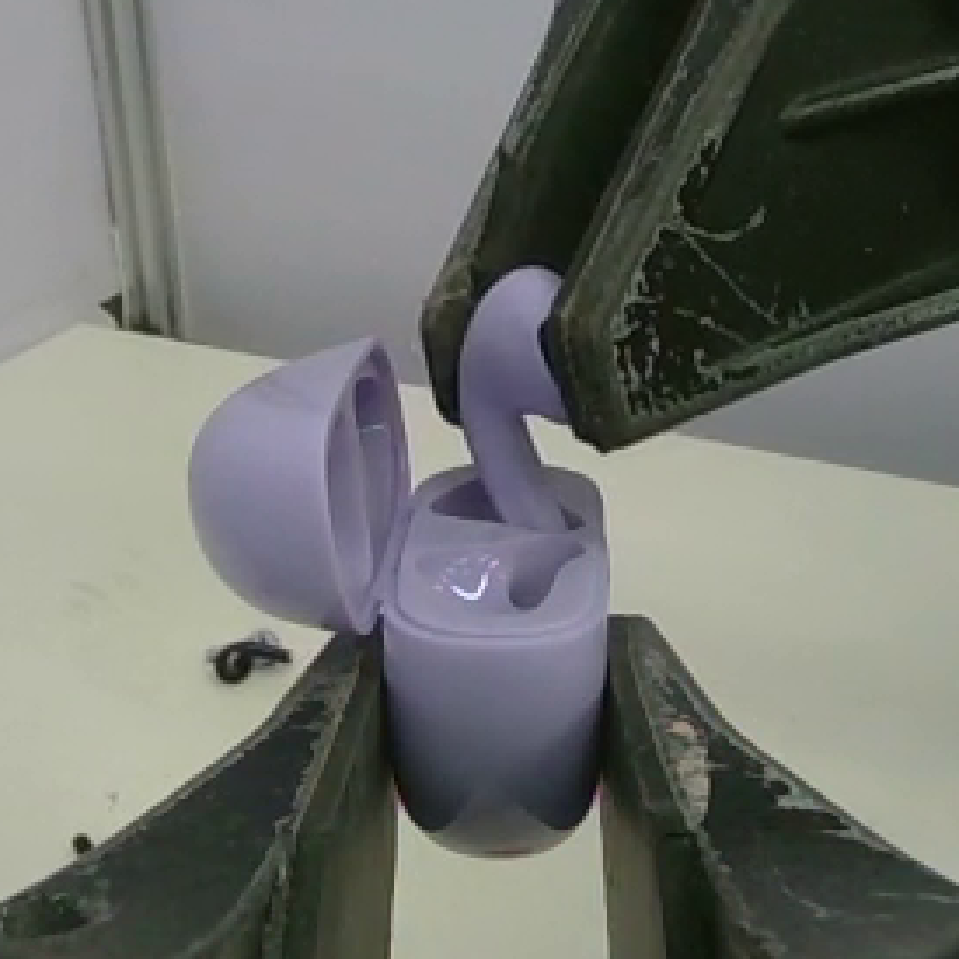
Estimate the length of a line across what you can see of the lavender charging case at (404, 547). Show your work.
True size ≈ 5.0 cm
Endpoints: (362, 338), (467, 851)
Apparent size = √((467 - 362)² + (851 - 338)²) = 524 px
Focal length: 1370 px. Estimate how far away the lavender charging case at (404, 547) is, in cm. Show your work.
Depth = focal length × true size / apparent size = 1370 × 5.0 / 524 = 13.1 cm
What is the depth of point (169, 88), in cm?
92.1
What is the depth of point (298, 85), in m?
0.880
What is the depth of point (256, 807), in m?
0.094
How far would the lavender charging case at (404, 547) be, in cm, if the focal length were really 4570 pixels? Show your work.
Depth = focal length × true size / apparent size = 4570 × 5.0 / 524 = 43.6 cm
